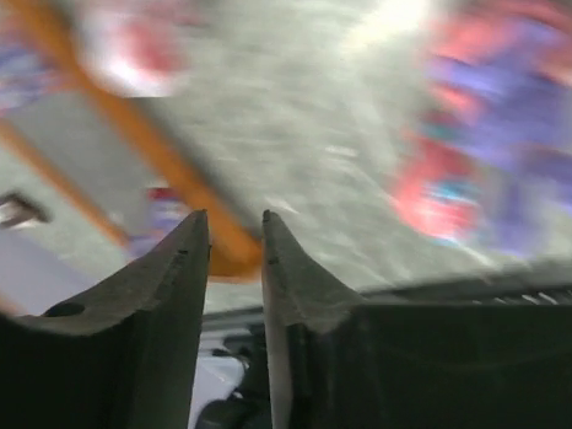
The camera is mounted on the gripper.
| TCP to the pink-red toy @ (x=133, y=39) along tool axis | 10.4 centimetres |
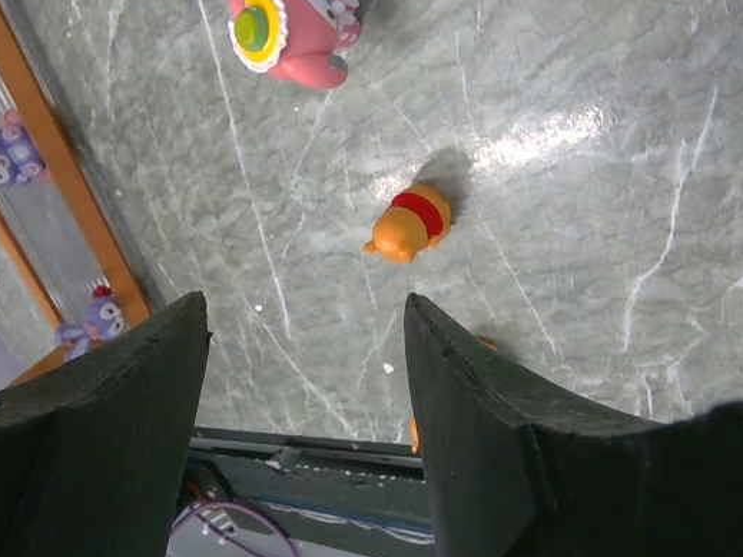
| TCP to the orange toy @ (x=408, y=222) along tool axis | 8.9 centimetres |
